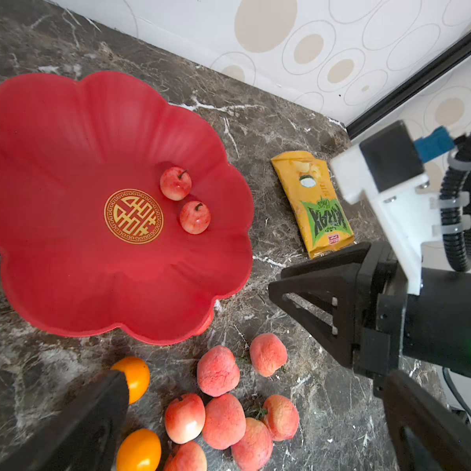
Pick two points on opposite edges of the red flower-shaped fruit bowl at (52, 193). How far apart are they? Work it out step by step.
True size ~ 24.0 cm
Edges: (32, 324), (172, 106)
Size in the image = sqrt((172 - 32)**2 + (324 - 106)**2) = 259 px
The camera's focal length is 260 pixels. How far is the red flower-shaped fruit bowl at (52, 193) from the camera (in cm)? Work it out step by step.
Distance = focal length * true size / size in the image = 260 * 24.0 / 259 = 24.1 cm
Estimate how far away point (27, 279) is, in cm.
18.3
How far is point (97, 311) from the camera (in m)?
0.205
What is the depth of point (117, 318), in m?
0.205
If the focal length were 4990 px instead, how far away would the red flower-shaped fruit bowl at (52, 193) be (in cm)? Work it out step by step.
Distance = focal length * true size / size in the image = 4990 * 24.0 / 259 = 462.4 cm
